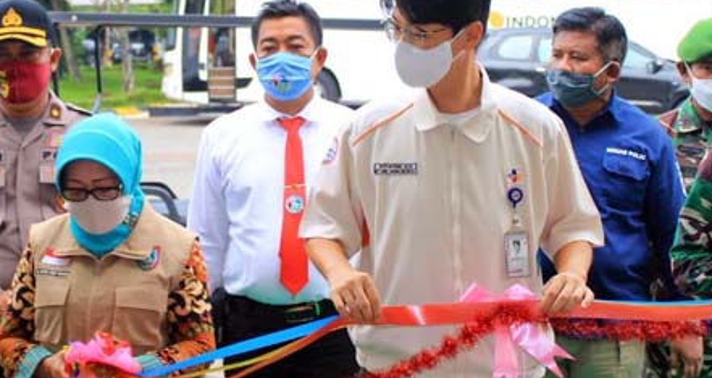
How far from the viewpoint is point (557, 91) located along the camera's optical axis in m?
4.75

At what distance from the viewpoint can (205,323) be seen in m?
3.77

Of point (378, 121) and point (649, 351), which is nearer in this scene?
point (378, 121)

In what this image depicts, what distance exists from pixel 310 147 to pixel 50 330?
4.37ft

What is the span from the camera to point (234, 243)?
4.73 meters

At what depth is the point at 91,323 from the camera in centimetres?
369

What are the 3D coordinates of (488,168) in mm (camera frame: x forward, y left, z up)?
(3529, -315, 48)

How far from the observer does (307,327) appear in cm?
396

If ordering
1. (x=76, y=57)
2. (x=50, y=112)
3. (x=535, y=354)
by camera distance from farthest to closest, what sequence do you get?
(x=76, y=57)
(x=50, y=112)
(x=535, y=354)

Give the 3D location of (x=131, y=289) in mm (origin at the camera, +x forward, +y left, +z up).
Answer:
(3673, 564, -253)

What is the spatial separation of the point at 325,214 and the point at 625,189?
4.51 ft

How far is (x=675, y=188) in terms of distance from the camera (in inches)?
186

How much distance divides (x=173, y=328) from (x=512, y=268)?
34.7 inches

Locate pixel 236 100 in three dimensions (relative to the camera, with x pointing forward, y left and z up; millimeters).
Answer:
(25305, 2056, 1513)

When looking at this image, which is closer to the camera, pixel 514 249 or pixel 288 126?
pixel 514 249

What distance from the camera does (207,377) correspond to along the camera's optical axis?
3937mm

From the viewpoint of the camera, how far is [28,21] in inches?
179

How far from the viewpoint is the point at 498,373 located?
11.3ft

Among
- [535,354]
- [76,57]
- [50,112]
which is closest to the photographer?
[535,354]

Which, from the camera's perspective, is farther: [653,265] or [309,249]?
[653,265]

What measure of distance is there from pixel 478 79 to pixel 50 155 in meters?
1.59

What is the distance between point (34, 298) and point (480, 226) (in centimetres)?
116

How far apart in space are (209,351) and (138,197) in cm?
44
